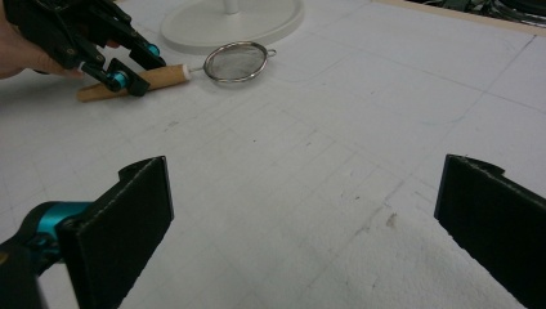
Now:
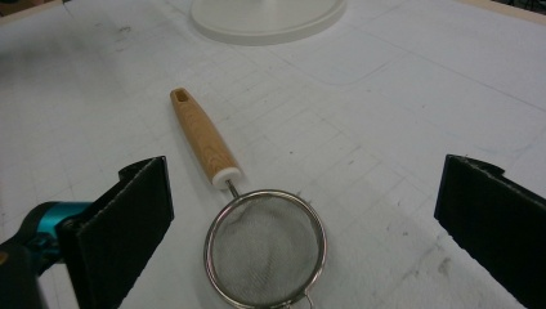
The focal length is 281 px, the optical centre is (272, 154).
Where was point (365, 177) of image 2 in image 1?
[321, 154]
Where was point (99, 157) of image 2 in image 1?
[73, 161]
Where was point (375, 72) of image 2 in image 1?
[329, 68]
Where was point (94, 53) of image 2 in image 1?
hidden
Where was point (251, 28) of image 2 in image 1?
[217, 40]
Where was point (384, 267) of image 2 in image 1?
[338, 227]
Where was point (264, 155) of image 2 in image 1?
[229, 145]
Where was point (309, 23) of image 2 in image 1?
[269, 32]
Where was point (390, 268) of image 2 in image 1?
[344, 227]
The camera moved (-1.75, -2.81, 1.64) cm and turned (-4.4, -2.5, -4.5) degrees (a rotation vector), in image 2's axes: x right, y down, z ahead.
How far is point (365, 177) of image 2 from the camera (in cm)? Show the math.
Same point in image 1: (321, 154)
Lens distortion: small
With the camera's turn undone = (321, 154) rotated by (4.4, 2.5, 4.5) degrees = (335, 137)
Disparity in y = 137 - 177 = -40 px
Pixels from centre = 137 - 154 = -17 px
Depth = (focal length * move down - pixels from centre * move ahead) / disparity = (281 * (-2.81) - (-17) * 1.64) / (-40) = (-789.61 - (-27.88)) / (-40) = -761.73 / (-40) = 19.0 cm
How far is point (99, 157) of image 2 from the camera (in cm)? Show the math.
Same point in image 1: (73, 161)
Lens distortion: small
With the camera's turn undone = (73, 161) rotated by (4.4, 2.5, 4.5) degrees = (91, 125)
Disparity in y = 125 - 157 = -32 px
Pixels from centre = 125 - 154 = -29 px
Depth = (focal length * move down - pixels from centre * move ahead) / disparity = (281 * (-2.81) - (-29) * 1.64) / (-32) = (-789.61 - (-47.56)) / (-32) = -742.05 / (-32) = 23.2 cm
